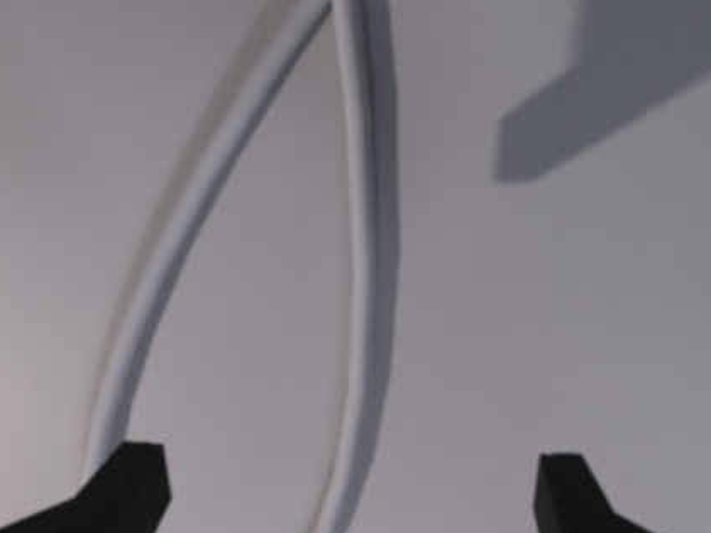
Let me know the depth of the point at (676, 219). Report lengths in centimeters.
15.0 cm
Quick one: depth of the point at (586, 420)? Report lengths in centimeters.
17.3 cm
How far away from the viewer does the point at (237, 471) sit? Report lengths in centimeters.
18.9 cm
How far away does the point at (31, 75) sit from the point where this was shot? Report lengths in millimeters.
152 mm
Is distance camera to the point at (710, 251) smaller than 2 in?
no
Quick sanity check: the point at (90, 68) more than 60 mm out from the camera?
yes
